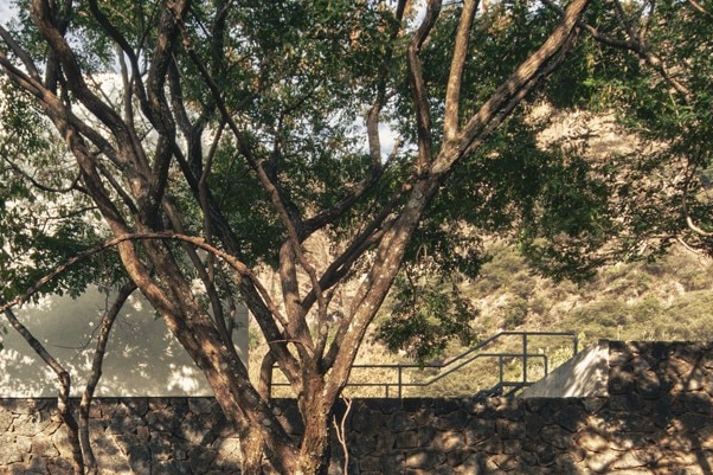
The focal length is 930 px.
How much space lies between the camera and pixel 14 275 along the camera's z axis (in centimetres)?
1064

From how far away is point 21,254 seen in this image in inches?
439

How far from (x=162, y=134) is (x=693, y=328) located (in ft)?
90.7

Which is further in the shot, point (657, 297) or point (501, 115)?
point (657, 297)

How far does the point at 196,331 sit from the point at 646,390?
5420mm

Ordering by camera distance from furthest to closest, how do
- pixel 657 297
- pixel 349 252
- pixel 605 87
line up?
pixel 657 297
pixel 349 252
pixel 605 87

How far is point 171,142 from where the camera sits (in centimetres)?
895

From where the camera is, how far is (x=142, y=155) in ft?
32.0

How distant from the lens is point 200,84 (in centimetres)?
1077

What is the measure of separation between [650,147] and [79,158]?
586 cm

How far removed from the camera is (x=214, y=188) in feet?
39.4

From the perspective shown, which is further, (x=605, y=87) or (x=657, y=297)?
(x=657, y=297)

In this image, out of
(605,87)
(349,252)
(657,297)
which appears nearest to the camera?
(605,87)

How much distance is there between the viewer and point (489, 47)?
10.2 meters

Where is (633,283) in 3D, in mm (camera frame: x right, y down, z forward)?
(12101, 2017, 39449)

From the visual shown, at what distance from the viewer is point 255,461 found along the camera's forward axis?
915 cm

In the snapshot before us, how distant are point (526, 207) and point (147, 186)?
14.5 feet

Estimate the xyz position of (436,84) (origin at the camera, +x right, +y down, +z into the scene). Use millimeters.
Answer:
(914, -1718, 10455)

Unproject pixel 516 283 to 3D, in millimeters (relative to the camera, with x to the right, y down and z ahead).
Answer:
(7664, 2200, 43587)

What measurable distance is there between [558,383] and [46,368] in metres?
6.75

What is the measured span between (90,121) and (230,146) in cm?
200

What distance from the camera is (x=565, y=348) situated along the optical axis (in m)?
36.1

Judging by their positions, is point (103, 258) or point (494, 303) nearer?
point (103, 258)
